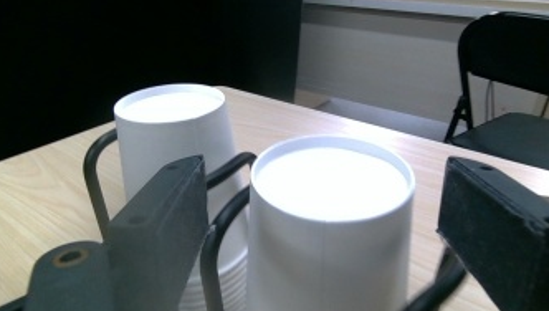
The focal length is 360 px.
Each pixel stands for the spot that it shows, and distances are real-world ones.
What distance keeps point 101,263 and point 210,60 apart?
1.494 meters

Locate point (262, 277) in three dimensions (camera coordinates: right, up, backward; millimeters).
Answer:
(-4, -42, -123)

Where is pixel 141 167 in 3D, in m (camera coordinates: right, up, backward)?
(-0.062, -0.006, -0.171)

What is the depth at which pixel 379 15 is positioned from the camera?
1.488 m

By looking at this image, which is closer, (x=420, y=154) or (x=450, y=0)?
(x=420, y=154)

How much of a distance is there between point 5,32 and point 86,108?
0.932 feet

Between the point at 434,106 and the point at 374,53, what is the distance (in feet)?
1.136

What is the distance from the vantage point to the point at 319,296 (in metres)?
0.111

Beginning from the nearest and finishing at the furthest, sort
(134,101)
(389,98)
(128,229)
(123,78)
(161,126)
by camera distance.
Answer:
(128,229) → (161,126) → (134,101) → (123,78) → (389,98)

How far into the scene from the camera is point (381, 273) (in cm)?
11.0

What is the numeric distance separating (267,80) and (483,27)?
2.845 feet

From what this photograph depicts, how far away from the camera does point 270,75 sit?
58.72 inches

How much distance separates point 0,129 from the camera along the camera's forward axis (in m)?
1.002

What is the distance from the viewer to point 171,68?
136.1cm

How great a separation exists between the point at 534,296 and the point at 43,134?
4.119ft

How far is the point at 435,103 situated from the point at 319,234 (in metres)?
1.565

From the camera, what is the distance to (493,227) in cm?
7.5

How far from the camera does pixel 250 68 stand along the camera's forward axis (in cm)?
148.2

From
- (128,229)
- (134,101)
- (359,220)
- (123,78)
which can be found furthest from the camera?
(123,78)

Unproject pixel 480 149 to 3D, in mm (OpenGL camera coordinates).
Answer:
(535, 15, -906)

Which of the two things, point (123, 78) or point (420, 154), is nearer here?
point (420, 154)

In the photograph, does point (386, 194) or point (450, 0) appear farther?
point (450, 0)

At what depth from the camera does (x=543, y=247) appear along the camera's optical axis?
6.3cm
